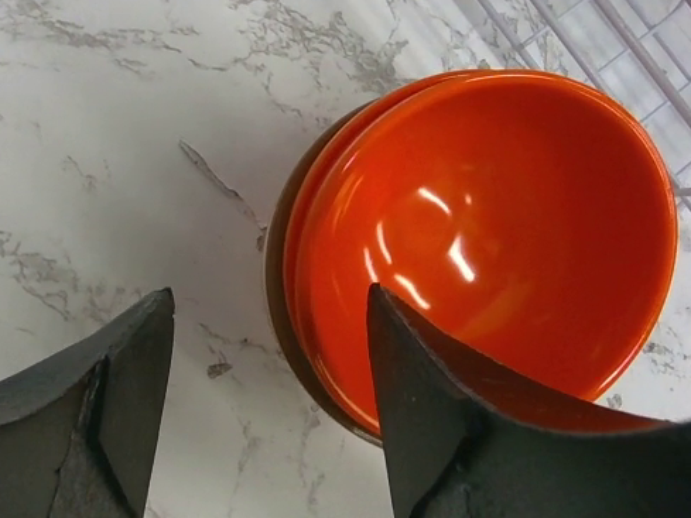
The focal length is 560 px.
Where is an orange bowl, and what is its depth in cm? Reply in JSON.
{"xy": [503, 198], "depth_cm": 17.5}
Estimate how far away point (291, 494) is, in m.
0.236
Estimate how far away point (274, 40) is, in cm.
25.6
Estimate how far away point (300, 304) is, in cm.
14.7
